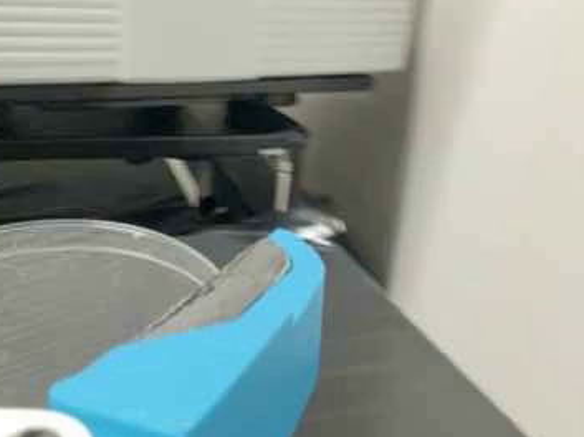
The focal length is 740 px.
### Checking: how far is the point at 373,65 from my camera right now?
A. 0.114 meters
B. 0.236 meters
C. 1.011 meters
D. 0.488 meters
D

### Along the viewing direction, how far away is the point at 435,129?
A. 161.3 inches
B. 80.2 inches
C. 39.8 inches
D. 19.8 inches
D

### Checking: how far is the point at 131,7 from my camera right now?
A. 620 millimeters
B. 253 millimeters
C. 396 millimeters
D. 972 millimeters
C

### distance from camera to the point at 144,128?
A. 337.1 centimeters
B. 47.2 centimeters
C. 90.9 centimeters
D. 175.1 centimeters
B

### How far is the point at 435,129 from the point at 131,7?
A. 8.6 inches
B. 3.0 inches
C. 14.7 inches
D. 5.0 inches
A

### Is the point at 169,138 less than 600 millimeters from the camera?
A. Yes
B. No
A

